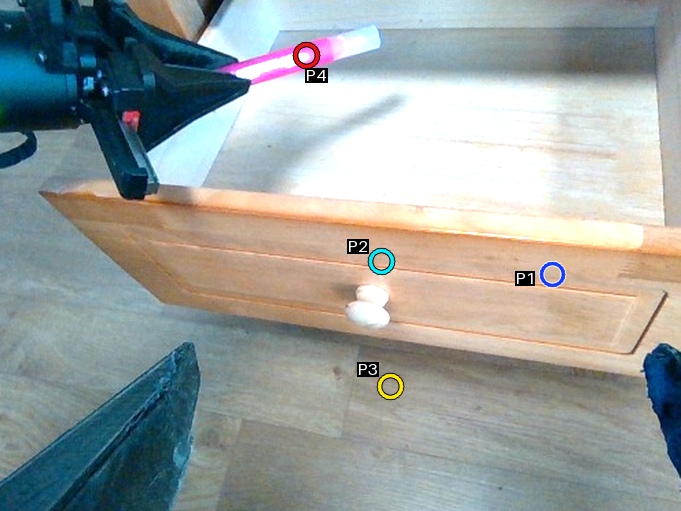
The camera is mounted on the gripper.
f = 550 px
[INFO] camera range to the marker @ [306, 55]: 32.6 cm
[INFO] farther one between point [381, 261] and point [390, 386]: Point [390, 386]
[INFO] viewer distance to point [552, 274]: 24.7 cm
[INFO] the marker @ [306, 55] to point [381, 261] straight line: 13.8 cm
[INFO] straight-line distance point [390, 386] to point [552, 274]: 41.1 cm
